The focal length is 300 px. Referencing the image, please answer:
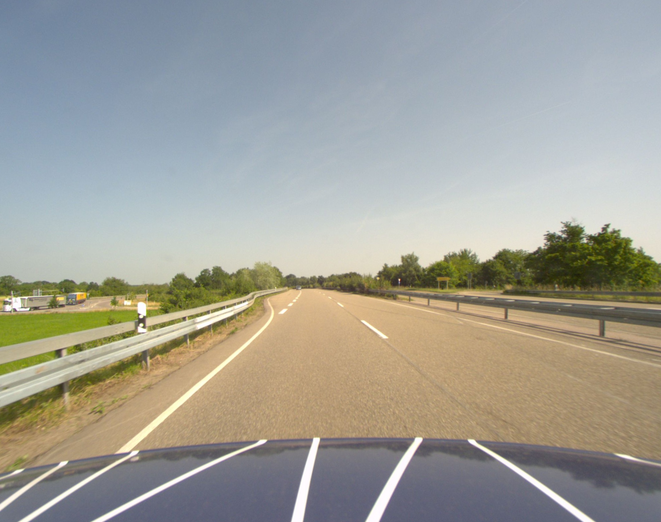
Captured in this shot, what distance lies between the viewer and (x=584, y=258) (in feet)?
107

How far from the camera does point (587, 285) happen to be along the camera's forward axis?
32.9m

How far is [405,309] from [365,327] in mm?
7021

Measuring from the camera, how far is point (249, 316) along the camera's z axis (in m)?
16.3

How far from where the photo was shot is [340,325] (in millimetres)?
11905

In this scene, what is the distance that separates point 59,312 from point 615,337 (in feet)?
339

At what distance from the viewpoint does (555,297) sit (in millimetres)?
29197

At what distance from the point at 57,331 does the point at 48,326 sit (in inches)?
329

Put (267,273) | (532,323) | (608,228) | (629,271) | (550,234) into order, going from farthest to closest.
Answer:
1. (267,273)
2. (550,234)
3. (608,228)
4. (629,271)
5. (532,323)

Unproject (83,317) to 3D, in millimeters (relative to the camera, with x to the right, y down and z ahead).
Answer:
(-58893, 13369, 68209)

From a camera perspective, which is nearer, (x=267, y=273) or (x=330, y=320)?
(x=330, y=320)

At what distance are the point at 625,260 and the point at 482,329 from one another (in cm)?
3113

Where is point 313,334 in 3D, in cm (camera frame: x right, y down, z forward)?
(-61, 247, 998)

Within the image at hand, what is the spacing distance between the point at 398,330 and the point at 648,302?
2153 centimetres

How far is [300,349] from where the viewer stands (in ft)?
24.7

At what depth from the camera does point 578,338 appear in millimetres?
8771

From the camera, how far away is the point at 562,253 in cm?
3639

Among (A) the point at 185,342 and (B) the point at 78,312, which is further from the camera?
(B) the point at 78,312

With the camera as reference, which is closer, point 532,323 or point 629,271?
point 532,323

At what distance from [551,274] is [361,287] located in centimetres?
2285

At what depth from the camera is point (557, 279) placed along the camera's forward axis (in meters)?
36.9

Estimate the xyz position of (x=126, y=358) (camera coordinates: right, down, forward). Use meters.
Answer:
(-3.42, 1.63, 4.76)

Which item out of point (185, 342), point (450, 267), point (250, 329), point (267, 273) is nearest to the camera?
point (185, 342)
